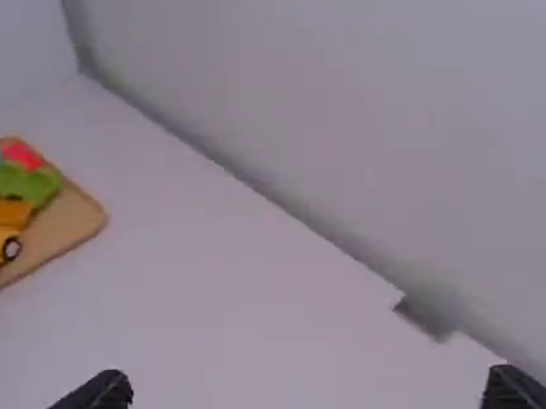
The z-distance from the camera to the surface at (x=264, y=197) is twenty-seven inches.
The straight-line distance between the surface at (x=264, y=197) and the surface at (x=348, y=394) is twelve inches.
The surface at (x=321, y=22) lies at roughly nineteen inches from the camera.
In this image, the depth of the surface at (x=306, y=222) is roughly twenty-six inches.
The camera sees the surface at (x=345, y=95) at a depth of twenty inches.
